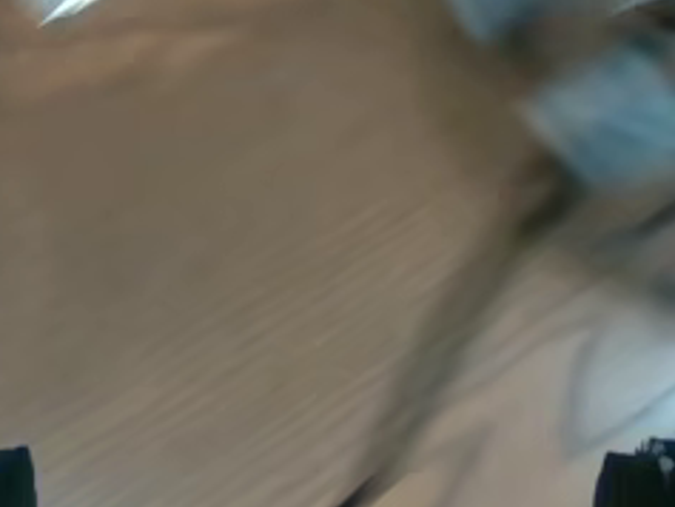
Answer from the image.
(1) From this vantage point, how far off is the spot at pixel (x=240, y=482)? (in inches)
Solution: Approximately 12.4 in
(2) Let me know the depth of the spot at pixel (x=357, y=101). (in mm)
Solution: Approximately 363 mm
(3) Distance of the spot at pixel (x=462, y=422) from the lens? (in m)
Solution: Approximately 0.380 m
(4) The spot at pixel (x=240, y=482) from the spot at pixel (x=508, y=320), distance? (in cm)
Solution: Approximately 14.5 cm
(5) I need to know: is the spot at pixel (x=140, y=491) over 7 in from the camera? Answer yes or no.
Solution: Yes
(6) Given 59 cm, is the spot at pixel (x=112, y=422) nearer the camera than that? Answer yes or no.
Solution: Yes
